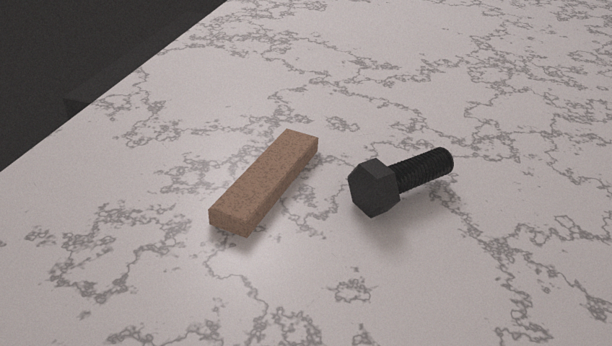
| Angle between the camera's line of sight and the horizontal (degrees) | 37 degrees |
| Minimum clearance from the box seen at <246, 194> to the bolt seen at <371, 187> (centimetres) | 2.9 centimetres |
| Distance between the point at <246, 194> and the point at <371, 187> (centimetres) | 6.1 centimetres |
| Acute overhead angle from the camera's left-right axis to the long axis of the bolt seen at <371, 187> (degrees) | 33 degrees |
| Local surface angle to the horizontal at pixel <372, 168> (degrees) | 0 degrees |
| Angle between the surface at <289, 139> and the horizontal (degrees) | 0 degrees |
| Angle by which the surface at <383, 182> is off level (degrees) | 60 degrees |
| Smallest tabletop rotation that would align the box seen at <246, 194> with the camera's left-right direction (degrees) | 65 degrees |
